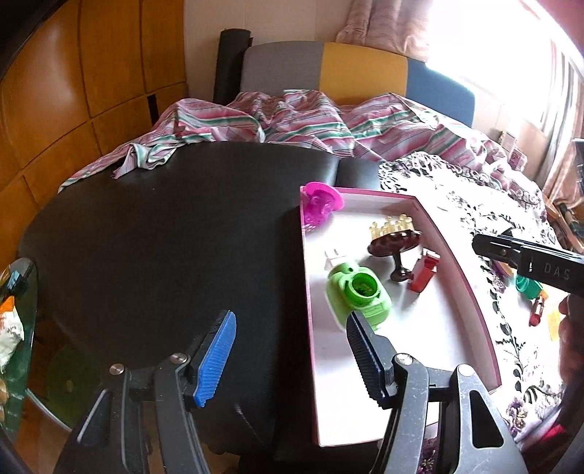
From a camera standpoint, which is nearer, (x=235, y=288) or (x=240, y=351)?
(x=240, y=351)

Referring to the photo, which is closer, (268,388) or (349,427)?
(349,427)

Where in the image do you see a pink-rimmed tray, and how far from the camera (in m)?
[431, 219], 0.270 m

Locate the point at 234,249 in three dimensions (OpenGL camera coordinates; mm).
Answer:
(-68, 7, -267)

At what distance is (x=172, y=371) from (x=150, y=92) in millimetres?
1330

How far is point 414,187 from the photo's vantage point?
38.8cm

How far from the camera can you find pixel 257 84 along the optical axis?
0.80m

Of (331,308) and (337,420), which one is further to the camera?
(331,308)

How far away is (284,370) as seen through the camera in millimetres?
175

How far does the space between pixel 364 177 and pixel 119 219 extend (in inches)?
18.21

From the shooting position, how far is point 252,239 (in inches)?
10.98

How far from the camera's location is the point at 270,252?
26.5cm

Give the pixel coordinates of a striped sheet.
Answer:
(292, 117)

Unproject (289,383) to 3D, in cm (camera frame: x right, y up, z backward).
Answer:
(-0.1, -10.8, -16.8)

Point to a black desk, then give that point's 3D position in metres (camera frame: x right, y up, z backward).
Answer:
[164, 237], at (-0.175, 0.025, -0.279)

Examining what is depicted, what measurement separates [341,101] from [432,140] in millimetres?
450

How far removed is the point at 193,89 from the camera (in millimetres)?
1041

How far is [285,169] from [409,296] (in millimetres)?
315

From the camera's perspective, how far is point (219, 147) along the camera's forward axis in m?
0.49

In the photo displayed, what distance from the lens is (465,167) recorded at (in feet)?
1.53
